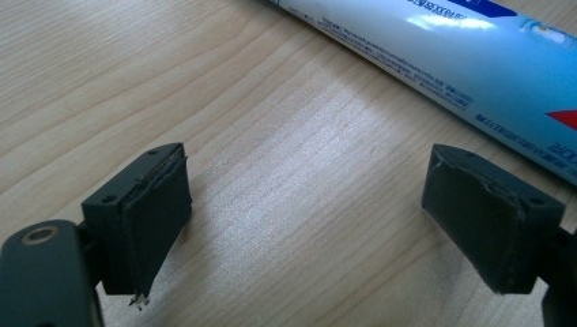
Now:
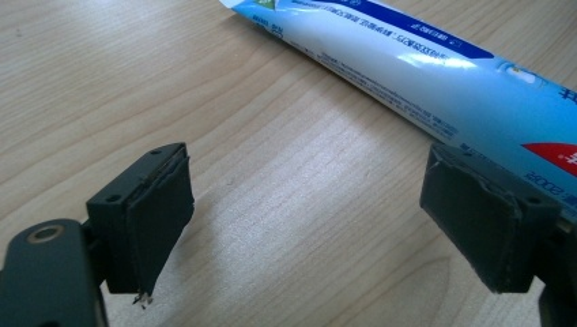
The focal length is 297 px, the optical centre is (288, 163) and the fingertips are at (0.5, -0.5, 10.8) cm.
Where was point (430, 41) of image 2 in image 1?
[446, 1]
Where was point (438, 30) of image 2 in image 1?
out of view
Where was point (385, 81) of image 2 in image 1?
[393, 47]
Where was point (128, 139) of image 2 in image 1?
[115, 118]
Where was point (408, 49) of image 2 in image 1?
[420, 10]
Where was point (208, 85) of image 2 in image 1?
[200, 57]
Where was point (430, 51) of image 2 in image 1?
[444, 11]
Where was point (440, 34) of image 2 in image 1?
out of view
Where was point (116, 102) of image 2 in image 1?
[101, 79]
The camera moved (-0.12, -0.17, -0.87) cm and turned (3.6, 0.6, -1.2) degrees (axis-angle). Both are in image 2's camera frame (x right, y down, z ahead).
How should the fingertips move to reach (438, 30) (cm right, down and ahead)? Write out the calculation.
Same point in image 1: out of view, so can't triangulate
Estimated depth: about 12.0 cm
Right of the camera = (x - centre x) * depth / focal length = (438 - 288) * 12.0 / 297 = 6.1 cm
Down from the camera = (y - centre y) * depth / focal length = (30 - 163) * 12.0 / 297 = -5.4 cm
Offset = (right, down, depth) - fingertips = (6.1, -5.4, 12.0) - (0.5, -0.5, 10.8) = (5.6, -4.9, 1.2) cm
Is that point where the fingertips would close? no
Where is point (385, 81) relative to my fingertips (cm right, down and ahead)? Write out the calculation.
Same point in image 1: (393, 47)
Lens distortion: small
Corrected for the turn = (393, 47) rotated by (-3.6, -0.6, 1.2) degrees = (389, 71)
Parallax in y = 71 - 81 = -10 px
Pixels from centre = 71 - 163 = -92 px
Depth = (focal length * move down - pixels from centre * move ahead) / parallax = (297 * (-0.17) - (-92) * (-0.87)) / (-10) = (-50.49 - 80.04) / (-10) = -130.53 / (-10) = 13.1 cm
Right of the camera = (x - centre x) * depth / focal length = (385 - 288) * 13.1 / 297 = 4.3 cm
Down from the camera = (y - centre y) * depth / focal length = (81 - 163) * 13.1 / 297 = -3.6 cm
Offset = (right, down, depth) - fingertips = (4.3, -3.6, 13.1) - (0.5, -0.5, 10.8) = (3.8, -3.1, 2.3) cm
Is that point where the fingertips would close? no
